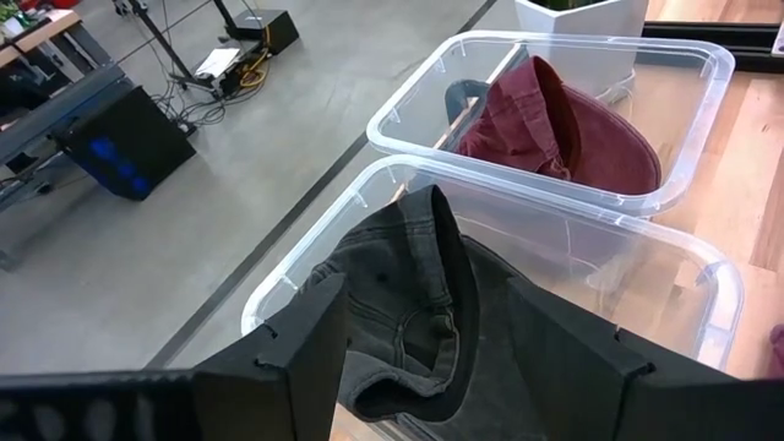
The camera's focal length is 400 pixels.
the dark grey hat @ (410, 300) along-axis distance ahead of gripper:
19.1 cm
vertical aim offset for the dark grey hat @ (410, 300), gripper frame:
11.6 cm down
